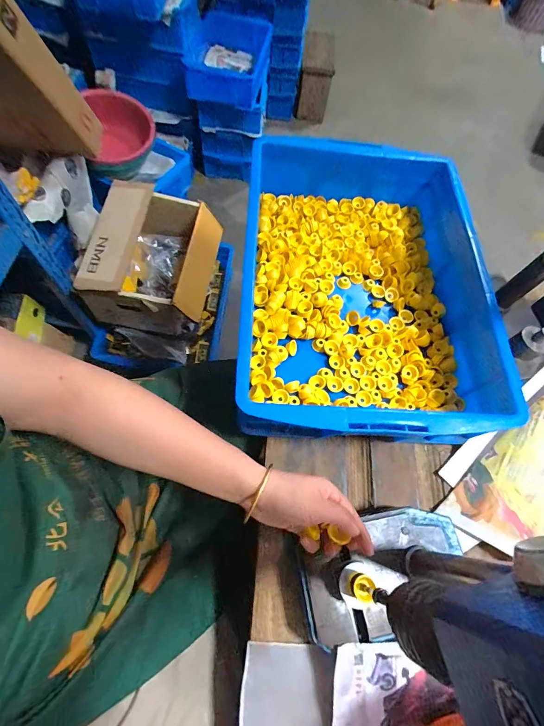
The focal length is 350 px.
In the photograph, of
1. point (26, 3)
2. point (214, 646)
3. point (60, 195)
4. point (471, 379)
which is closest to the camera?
point (214, 646)

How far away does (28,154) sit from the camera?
79.3 cm

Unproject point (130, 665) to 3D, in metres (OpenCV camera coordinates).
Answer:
(-0.159, 0.339, 0.390)

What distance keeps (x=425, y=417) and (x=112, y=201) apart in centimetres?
90.1

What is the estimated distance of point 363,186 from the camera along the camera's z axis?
65.0 centimetres

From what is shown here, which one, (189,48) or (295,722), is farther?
(189,48)

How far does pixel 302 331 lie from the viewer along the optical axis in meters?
0.541

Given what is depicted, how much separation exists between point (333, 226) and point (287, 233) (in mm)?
91

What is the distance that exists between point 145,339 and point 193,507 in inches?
25.55

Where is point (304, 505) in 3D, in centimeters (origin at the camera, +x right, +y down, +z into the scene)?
(3.1, 13.7, 33.6)

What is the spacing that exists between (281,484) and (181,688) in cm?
29.6

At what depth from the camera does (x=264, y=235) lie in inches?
24.30

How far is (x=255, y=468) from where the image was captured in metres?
0.344

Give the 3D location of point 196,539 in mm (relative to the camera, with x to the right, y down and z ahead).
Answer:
(-102, 240, 473)

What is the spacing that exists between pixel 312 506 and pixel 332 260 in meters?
0.423

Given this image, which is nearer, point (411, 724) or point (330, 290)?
point (411, 724)

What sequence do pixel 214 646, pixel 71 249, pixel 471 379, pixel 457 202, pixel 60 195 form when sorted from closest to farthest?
pixel 214 646 → pixel 471 379 → pixel 457 202 → pixel 60 195 → pixel 71 249

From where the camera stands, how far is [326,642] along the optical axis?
1.203 ft

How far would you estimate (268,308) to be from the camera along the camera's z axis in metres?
0.546

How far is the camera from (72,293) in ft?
2.689

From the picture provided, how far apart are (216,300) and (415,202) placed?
0.650m

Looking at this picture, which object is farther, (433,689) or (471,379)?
(471,379)

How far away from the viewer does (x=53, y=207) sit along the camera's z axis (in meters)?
0.778
